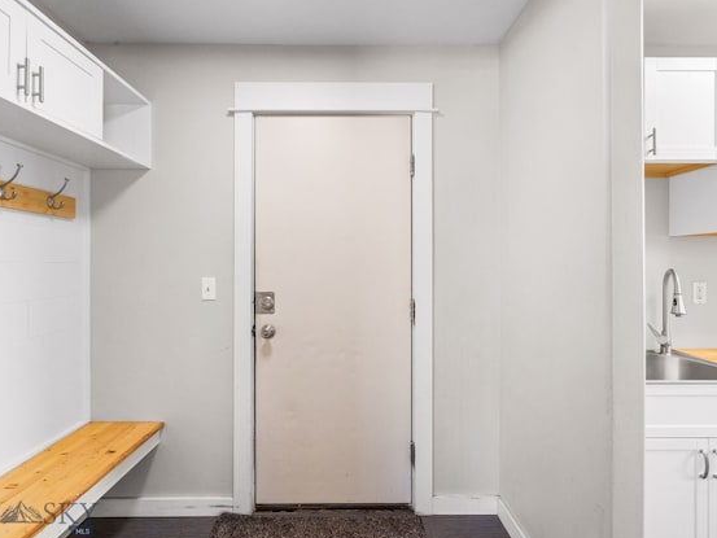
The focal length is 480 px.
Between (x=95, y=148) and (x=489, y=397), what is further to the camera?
(x=489, y=397)

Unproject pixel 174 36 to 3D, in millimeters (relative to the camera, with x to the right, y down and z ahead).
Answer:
(-890, -1121, 2311)

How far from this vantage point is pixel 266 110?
2386 mm

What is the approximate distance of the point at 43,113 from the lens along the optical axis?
1.55 metres

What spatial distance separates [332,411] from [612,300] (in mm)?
1459

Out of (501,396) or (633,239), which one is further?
(501,396)

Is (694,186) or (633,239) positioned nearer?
(633,239)

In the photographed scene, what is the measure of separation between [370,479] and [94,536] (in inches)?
51.8

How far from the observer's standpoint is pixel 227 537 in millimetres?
2198

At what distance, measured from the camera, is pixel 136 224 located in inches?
93.9

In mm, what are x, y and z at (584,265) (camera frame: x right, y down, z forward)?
(747, -13, 1589)

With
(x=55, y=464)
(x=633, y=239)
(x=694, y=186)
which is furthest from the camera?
(x=694, y=186)

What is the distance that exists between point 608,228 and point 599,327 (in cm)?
31

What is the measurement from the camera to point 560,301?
1756mm

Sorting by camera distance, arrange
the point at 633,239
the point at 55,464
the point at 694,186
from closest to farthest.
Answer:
the point at 633,239 → the point at 55,464 → the point at 694,186

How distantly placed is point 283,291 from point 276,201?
1.48ft

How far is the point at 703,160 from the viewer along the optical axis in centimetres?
203

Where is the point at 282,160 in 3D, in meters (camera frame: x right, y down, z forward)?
(-0.39, -0.55, 2.41)

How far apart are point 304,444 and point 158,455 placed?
0.73 metres

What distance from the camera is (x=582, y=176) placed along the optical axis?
5.25 ft

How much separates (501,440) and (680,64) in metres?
1.87

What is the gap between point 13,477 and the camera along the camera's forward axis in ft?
5.73

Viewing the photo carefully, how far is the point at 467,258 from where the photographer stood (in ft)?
7.97
